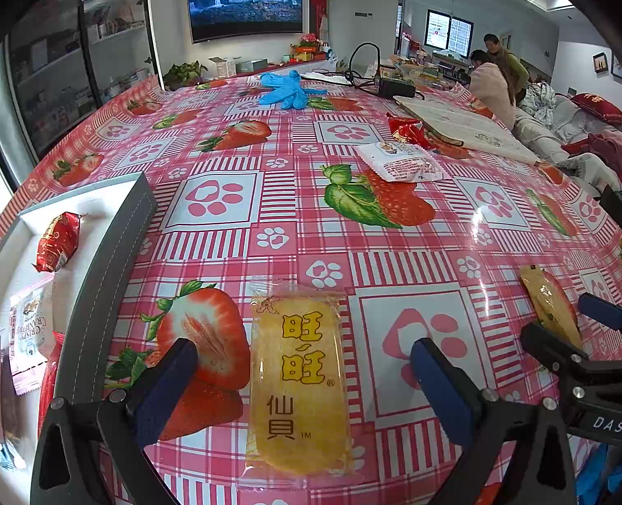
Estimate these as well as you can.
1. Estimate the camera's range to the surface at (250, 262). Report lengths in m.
It's 0.142 metres away.
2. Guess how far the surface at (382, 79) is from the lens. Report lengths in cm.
Its depth is about 38.1 centimetres.
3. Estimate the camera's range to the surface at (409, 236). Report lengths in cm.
That's 15.9 centimetres.
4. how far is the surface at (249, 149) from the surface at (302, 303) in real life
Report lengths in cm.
roughly 18.4 centimetres
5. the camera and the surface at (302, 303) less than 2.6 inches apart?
no
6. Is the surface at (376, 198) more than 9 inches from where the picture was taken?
no
